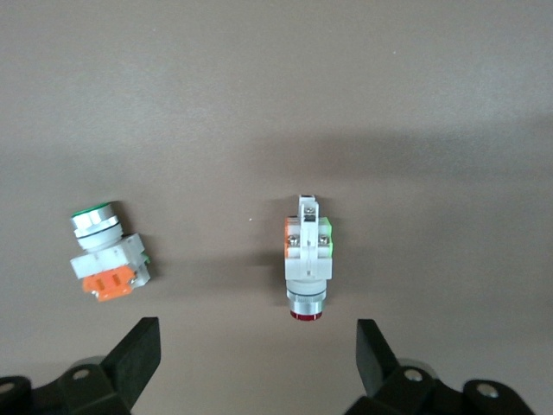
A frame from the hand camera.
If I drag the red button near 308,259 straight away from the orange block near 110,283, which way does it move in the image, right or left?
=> right
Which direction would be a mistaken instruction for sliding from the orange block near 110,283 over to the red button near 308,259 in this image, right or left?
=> left
